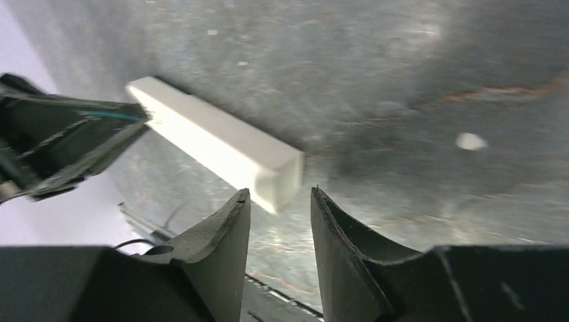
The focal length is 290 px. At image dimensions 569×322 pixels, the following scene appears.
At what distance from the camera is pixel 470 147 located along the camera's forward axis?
9.8 centimetres

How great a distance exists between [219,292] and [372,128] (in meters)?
0.085

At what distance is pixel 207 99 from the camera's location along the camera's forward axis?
19.5 cm

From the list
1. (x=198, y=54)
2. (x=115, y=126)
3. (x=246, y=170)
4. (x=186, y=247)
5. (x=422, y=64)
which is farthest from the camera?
(x=115, y=126)

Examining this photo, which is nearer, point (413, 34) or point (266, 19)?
point (413, 34)

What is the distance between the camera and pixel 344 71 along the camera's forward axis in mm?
117

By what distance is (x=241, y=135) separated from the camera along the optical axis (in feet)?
0.542

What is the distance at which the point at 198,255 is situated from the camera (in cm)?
6.6

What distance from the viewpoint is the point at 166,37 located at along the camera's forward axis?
19.4 cm

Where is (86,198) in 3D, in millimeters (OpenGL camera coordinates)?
(-431, -81, -631)

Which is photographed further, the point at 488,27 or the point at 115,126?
the point at 115,126

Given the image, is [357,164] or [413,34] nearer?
[413,34]

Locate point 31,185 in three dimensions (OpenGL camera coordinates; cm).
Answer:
(-15.9, -1.5, -18.2)

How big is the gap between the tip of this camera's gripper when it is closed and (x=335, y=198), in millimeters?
31

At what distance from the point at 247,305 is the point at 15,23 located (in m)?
0.637

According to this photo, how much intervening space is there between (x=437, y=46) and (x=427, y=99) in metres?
0.018

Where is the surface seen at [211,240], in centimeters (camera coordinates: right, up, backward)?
(-2.0, -2.2, -8.2)

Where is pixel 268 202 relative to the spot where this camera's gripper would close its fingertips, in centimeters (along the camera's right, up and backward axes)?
(-0.6, -0.5, -0.6)

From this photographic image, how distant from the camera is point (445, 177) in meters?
0.109

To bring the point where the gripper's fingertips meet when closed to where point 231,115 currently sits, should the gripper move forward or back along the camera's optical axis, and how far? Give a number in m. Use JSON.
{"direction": "forward", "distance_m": 0.035}

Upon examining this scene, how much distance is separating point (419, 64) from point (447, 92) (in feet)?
0.043

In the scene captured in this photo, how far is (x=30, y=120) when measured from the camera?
0.621 ft

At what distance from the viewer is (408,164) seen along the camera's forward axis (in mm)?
117

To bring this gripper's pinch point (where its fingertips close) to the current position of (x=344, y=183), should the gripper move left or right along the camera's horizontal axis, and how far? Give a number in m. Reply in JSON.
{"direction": "right", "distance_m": 0.032}

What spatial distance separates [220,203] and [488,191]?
21.0 centimetres

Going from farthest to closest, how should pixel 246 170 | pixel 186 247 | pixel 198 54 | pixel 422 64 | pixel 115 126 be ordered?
pixel 115 126 > pixel 198 54 > pixel 246 170 > pixel 422 64 > pixel 186 247

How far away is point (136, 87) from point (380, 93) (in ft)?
0.589
